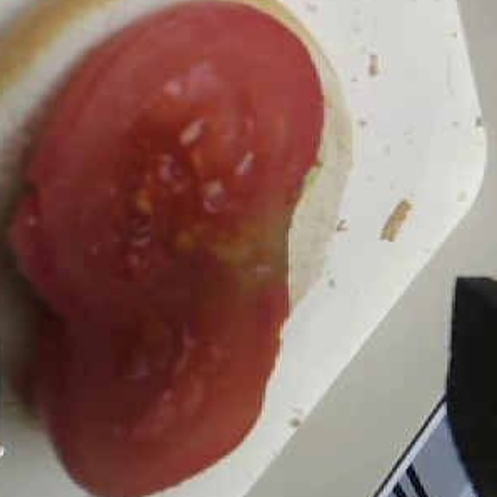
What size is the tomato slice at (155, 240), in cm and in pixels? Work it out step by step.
Physical size: about 8.5 cm
Edges: (107, 496), (200, 1)
Apparent size = sqrt((200 - 107)^2 + (496 - 1)^2) = 504 px
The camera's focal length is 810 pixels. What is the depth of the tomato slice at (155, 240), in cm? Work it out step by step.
Distance from the camera = focal length * physical size / apparent size = 810 * 8.5 / 504 = 13.7 cm
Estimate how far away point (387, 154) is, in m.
0.219
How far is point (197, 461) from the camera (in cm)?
15.3
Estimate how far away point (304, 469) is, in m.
0.215
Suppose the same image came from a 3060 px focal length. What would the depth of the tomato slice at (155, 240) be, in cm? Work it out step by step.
Distance from the camera = focal length * physical size / apparent size = 3060 * 8.5 / 504 = 51.6 cm
